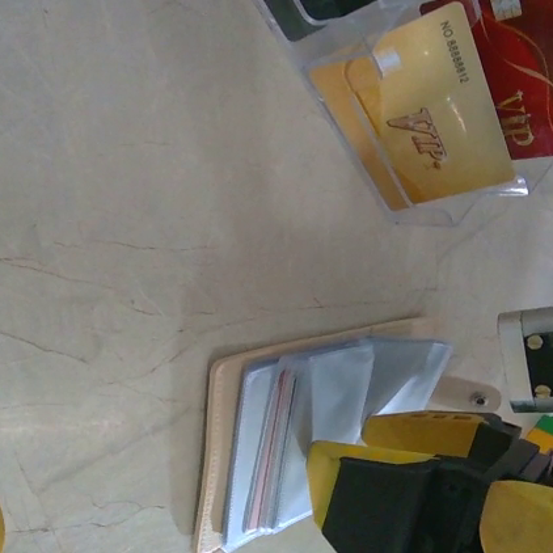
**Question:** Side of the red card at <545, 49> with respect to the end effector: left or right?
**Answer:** Right.

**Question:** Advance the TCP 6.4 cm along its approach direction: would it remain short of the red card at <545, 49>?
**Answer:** Yes.

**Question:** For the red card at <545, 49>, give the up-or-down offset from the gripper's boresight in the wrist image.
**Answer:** Up: 7.8 cm.

